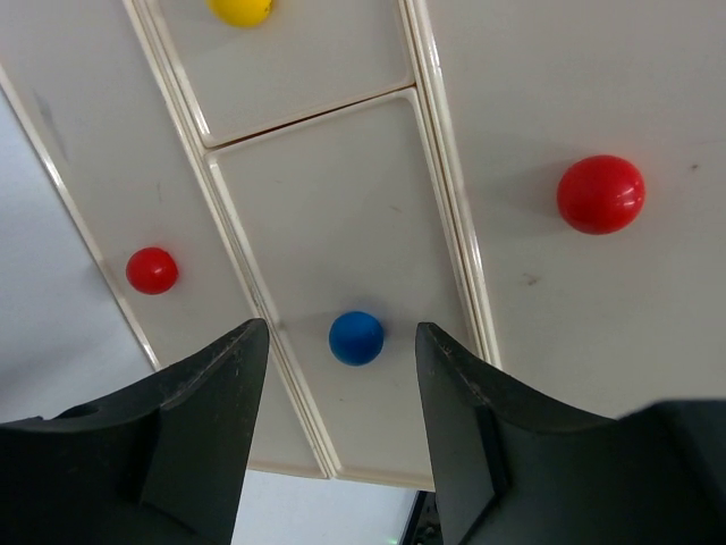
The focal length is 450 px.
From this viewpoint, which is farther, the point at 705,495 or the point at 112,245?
the point at 112,245

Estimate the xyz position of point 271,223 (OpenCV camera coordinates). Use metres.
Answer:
(-0.029, -0.019, 0.150)

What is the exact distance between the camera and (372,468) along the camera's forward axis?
189 millimetres

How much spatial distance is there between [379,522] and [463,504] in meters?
0.374

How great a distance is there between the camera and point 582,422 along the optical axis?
0.067 m

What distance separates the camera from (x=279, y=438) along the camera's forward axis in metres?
0.195

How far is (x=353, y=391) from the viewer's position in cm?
17.0

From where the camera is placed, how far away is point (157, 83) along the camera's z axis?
14.2 cm

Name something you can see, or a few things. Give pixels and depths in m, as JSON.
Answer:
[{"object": "blue knob", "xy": [357, 336], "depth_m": 0.149}]

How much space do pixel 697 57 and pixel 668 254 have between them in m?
0.046

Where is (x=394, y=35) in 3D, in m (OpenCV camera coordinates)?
(0.009, -0.062, 0.113)

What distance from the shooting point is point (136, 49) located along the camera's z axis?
5.51 inches

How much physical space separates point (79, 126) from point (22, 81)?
0.094ft

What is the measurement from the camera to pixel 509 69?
10.7 centimetres

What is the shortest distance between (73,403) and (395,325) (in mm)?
136

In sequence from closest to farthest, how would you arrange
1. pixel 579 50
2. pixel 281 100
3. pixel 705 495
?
1. pixel 705 495
2. pixel 579 50
3. pixel 281 100

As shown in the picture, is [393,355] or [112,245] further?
[112,245]

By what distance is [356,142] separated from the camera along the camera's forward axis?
0.416ft
